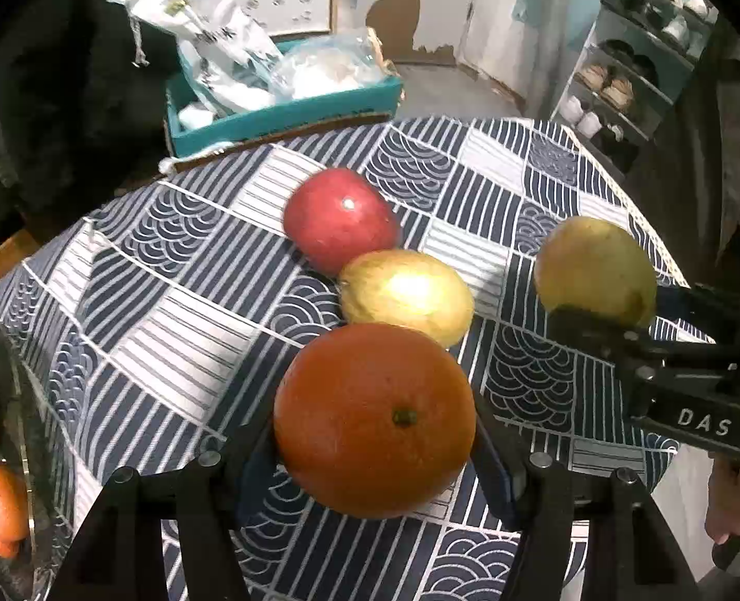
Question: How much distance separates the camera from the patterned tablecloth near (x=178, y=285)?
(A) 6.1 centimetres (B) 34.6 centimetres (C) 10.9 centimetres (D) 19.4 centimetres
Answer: D

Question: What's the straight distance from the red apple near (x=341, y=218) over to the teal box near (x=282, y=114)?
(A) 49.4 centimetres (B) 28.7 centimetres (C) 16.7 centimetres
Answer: B

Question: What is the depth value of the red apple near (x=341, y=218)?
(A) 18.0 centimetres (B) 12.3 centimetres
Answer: A

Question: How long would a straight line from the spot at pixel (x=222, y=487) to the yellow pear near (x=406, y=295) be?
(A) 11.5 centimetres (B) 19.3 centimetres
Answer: A

